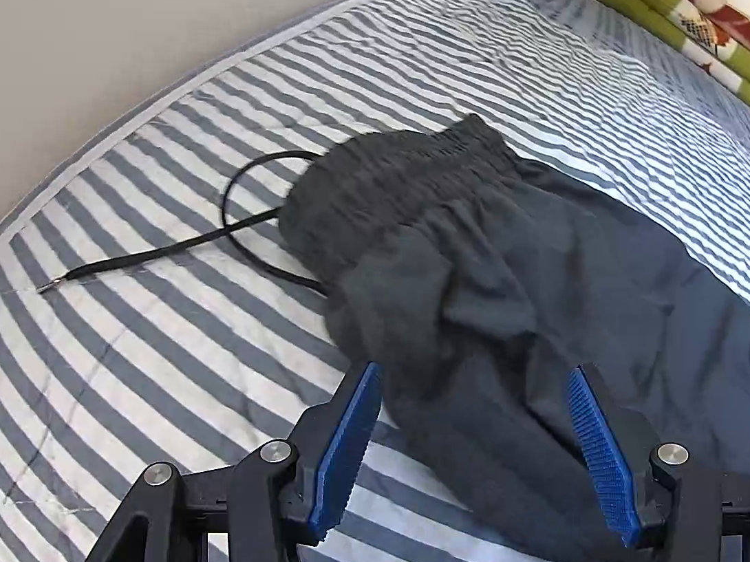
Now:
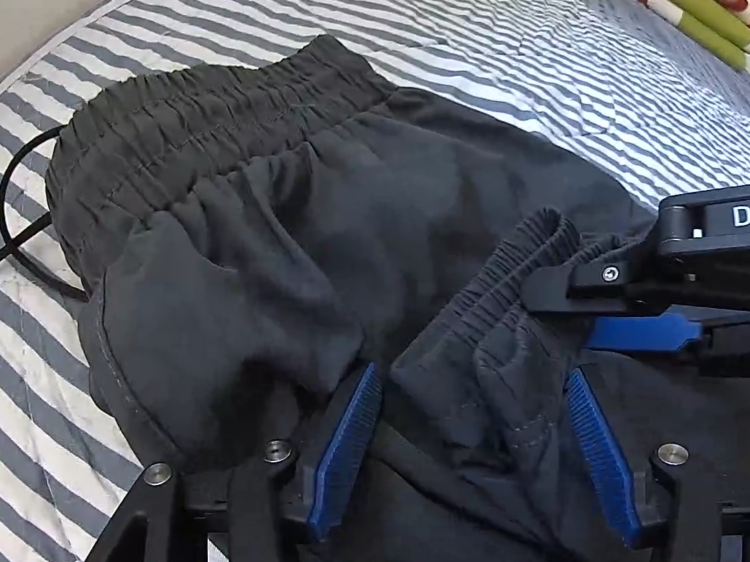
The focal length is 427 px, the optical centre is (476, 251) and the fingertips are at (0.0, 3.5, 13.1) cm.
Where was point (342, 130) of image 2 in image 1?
[492, 187]
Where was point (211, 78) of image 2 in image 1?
[412, 141]
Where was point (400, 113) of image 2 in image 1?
[527, 178]
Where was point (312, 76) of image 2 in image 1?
[467, 145]
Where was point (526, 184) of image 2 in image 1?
[616, 238]
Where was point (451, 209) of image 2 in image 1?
[573, 252]
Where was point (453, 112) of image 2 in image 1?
[561, 180]
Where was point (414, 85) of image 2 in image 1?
[529, 156]
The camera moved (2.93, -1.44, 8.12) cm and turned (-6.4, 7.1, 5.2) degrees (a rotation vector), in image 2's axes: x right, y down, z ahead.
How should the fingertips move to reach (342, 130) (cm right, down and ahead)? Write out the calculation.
In image 1: (492, 187)
Lens distortion: too large to triangulate
Depth by eye ~ 15.6 cm
Right of the camera ~ -5.2 cm
Down from the camera ~ -4.7 cm
From the fingertips = (right, down, depth) - fingertips = (-5.2, -4.7, 15.6) - (0.0, 3.5, 13.1) = (-5.2, -8.2, 2.5) cm
Between the fingers? no
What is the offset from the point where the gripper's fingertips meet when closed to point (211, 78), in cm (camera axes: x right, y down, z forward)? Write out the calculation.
In image 1: (412, 141)
Lens distortion: too large to triangulate
Depth by eye ~ 12.7 cm
Right of the camera ~ -9.9 cm
Down from the camera ~ -6.4 cm
From the fingertips = (right, down, depth) - fingertips = (-9.9, -6.4, 12.7) - (0.0, 3.5, 13.1) = (-9.9, -9.9, -0.4) cm
Between the fingers? no
